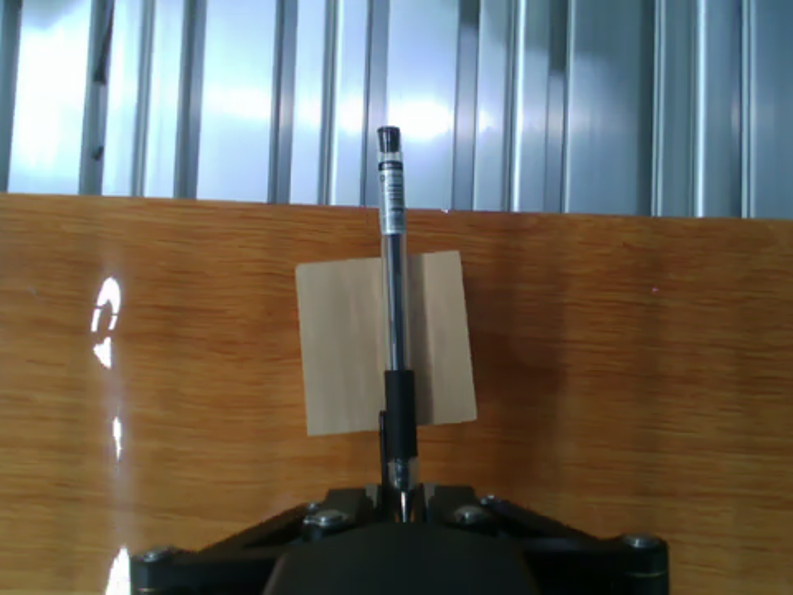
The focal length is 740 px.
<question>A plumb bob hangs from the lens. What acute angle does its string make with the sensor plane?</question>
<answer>approximately 85°</answer>
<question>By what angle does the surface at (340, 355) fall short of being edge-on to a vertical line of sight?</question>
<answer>approximately 88°</answer>
